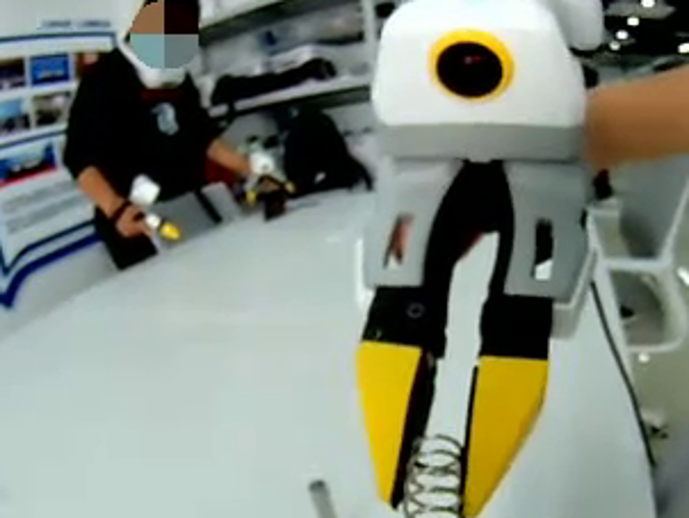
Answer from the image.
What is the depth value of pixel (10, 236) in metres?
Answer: 1.902 metres.
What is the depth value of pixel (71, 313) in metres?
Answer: 0.961 metres.
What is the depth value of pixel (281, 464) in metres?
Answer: 0.381 metres.
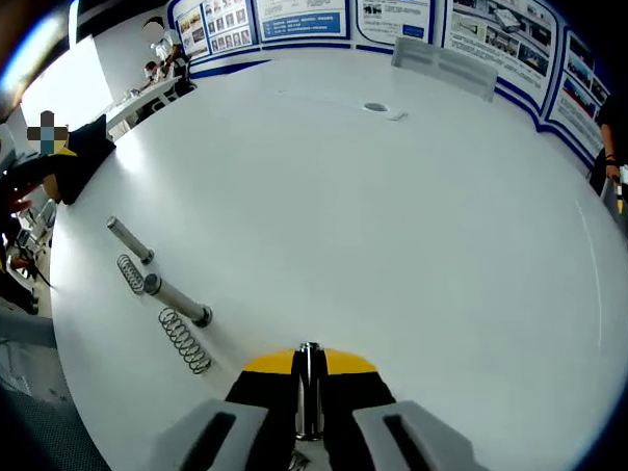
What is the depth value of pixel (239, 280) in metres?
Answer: 0.148 metres.
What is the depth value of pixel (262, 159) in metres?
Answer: 0.234 metres.
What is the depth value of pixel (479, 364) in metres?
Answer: 0.098 metres.
